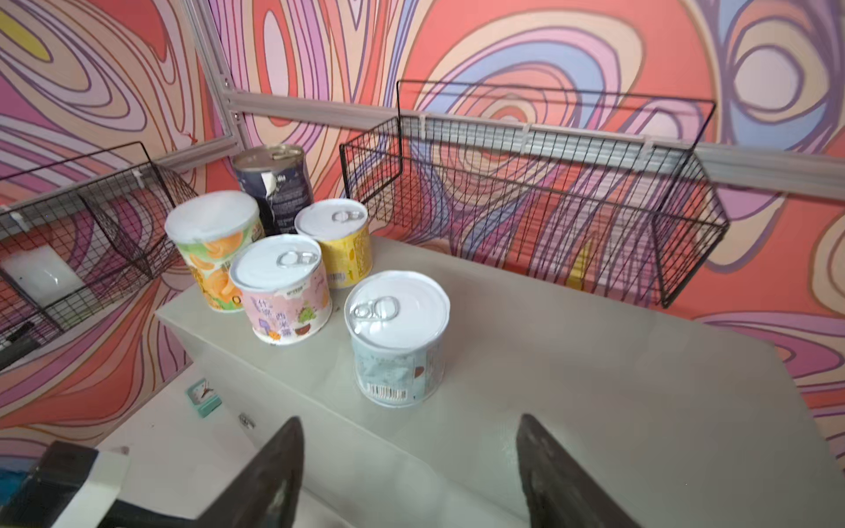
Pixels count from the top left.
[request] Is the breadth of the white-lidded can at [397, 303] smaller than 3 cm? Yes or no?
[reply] No.
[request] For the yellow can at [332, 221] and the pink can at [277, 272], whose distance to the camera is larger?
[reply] The yellow can.
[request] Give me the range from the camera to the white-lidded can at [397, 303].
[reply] 21.4 cm.
